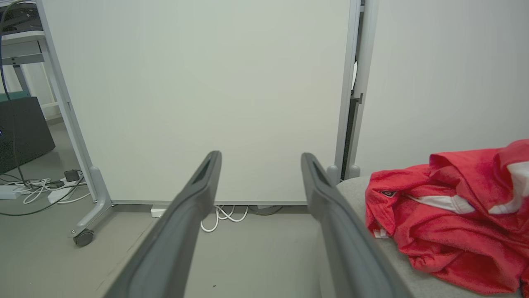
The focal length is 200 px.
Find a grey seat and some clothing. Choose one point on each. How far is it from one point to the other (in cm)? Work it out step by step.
Grey seat: pixel (427, 286), depth ≈ 22.5 cm
Clothing: pixel (447, 205), depth ≈ 23.8 cm
Gap across the image ≈ 9.8 cm
Depth gap = 23.8 - 22.5 = 1.3 cm
Distance = √(gap across the image² + depth gap²) = √(9.8² + 1.3²) = 9.9 cm
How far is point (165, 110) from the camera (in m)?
0.706
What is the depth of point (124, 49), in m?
0.636
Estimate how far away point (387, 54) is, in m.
0.594
